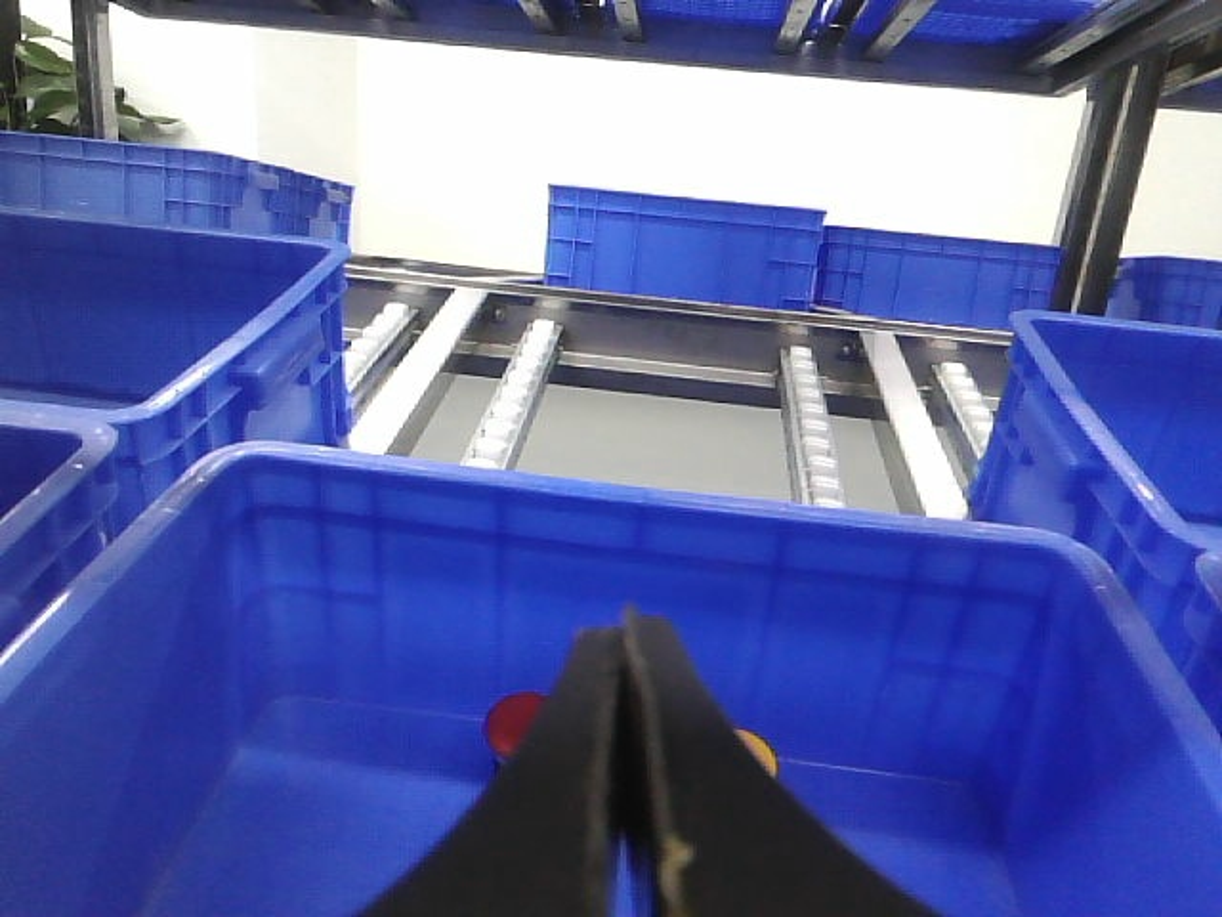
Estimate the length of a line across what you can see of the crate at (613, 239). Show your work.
Actual size ≈ 39.0 cm
Edges: (548, 235), (814, 261)
Apparent size = √((814 - 548)² + (261 - 235)²) = 267 px
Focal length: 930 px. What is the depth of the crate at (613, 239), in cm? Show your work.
Distance from the camera = focal length × actual size / apparent size = 930 × 39.0 / 267 = 135.8 cm
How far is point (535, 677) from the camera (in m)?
0.502
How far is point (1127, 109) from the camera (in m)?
1.558
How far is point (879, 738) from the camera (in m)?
0.498
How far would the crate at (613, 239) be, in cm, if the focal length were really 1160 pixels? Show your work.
Distance from the camera = focal length × actual size / apparent size = 1160 × 39.0 / 267 = 169.4 cm
